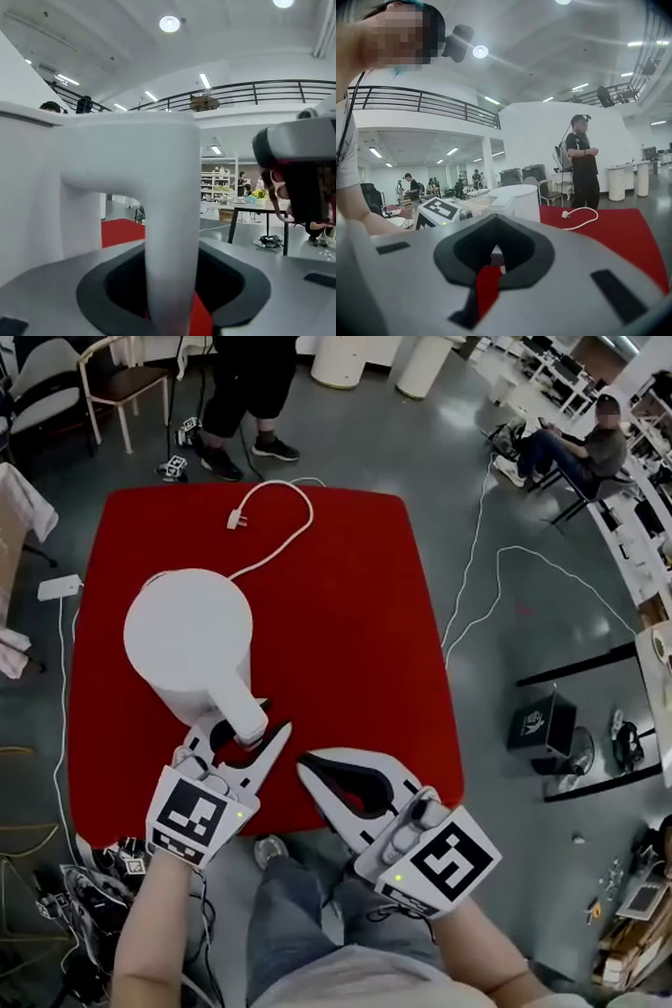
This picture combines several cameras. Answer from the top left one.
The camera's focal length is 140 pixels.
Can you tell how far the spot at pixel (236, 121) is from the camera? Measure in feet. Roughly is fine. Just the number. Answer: 10
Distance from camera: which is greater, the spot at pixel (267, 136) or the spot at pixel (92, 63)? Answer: spot at pixel (92, 63)
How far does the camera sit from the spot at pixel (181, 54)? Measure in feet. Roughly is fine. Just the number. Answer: 12
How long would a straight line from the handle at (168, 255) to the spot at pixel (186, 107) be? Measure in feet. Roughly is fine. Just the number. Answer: 15
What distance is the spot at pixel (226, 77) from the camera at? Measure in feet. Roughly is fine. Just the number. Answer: 12
